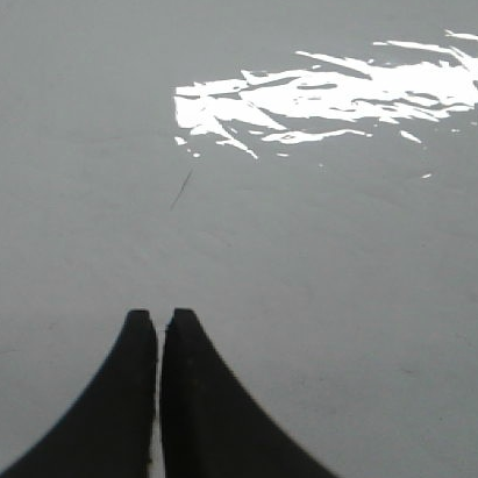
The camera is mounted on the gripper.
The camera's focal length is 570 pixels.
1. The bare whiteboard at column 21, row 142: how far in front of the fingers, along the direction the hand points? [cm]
About 12 centimetres.
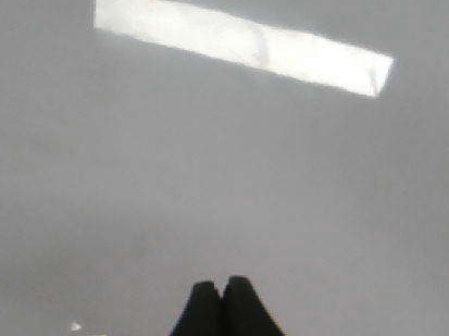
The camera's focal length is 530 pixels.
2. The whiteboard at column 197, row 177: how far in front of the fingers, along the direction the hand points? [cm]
About 8 centimetres.
